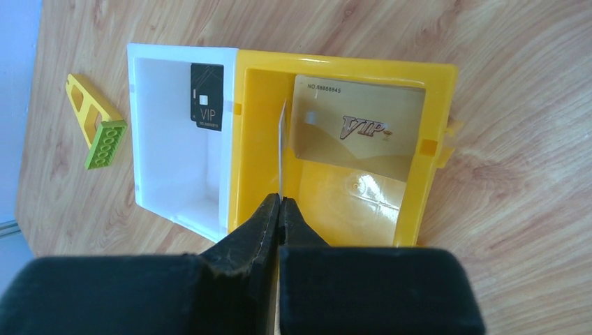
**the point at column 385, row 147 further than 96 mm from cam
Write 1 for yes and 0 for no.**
1

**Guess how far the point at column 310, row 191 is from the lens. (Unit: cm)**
25.8 cm

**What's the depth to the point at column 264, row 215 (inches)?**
4.4 in

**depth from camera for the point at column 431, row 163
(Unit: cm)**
13.2 cm

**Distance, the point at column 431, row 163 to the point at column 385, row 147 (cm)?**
5.4 cm

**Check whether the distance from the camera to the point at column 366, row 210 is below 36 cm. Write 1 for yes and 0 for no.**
1

